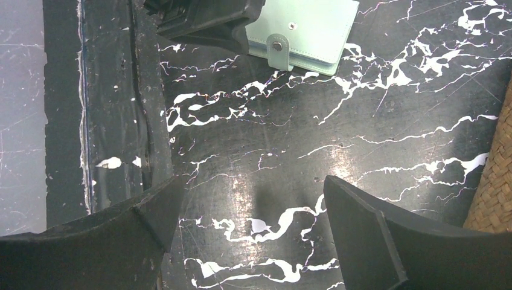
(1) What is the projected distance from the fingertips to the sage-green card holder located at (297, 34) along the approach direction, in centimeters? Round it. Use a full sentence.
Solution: Projected onto the approach axis, the distance from the fingertips to the sage-green card holder located at (297, 34) comes to 17 cm.
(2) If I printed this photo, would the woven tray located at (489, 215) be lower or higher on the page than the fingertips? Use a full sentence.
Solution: In the photo, the woven tray located at (489, 215) appears lower than the fingertips.
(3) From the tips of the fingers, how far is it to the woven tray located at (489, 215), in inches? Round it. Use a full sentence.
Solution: The gap from the gripper tips to the woven tray located at (489, 215) is around 7 in.
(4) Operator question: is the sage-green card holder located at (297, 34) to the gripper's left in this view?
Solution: no
